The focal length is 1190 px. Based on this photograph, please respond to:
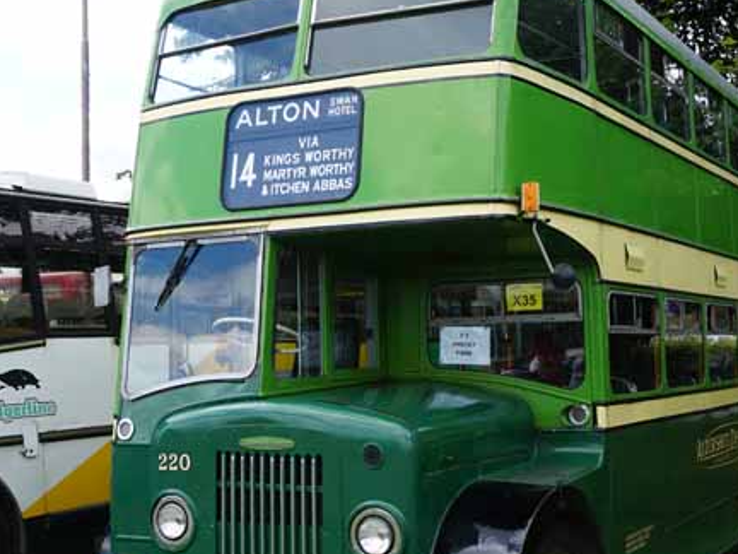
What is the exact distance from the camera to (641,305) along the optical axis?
737 centimetres

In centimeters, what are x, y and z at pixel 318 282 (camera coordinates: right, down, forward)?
(-28, 3, 658)

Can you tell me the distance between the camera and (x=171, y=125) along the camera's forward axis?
6.69 meters

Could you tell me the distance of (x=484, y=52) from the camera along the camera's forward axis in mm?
5971

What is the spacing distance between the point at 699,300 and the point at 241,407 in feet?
14.0

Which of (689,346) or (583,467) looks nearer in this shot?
(583,467)

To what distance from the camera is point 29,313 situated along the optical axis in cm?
880

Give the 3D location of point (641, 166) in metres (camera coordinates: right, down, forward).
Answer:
(1.74, -0.70, 7.52)

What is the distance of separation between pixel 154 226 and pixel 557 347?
236 cm

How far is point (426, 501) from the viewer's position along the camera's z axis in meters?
5.50

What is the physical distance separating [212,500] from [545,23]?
3055mm

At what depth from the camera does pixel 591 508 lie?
637 centimetres

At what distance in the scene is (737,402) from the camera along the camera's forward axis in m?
9.60

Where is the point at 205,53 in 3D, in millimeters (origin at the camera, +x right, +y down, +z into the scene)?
(-921, -1260, 6839)

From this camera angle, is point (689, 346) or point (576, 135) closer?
point (576, 135)

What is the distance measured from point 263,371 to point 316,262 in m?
0.77

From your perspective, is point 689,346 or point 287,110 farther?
point 689,346

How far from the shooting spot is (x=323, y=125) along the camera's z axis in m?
6.19

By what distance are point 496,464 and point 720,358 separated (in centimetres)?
366

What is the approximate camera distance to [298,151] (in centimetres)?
622

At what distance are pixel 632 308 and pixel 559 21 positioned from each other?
181 centimetres
